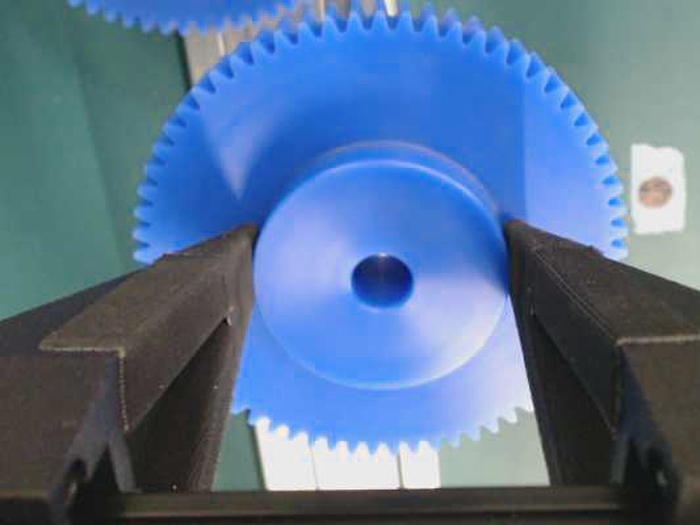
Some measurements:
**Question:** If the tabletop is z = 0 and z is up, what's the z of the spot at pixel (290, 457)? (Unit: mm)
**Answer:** 17 mm.

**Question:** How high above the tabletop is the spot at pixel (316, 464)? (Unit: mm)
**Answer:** 17 mm.

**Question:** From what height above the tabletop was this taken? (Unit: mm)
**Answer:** 268 mm.

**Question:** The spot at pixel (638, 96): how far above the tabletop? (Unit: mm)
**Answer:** 0 mm.

